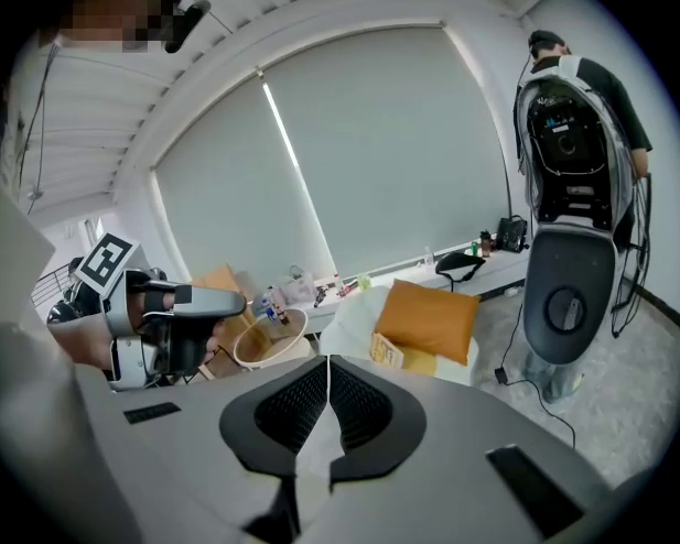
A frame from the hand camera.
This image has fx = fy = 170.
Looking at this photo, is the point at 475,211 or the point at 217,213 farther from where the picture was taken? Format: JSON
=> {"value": "point at 217,213"}
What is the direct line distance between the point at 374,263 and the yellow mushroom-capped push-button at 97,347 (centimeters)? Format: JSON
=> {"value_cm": null}
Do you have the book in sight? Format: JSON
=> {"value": true}
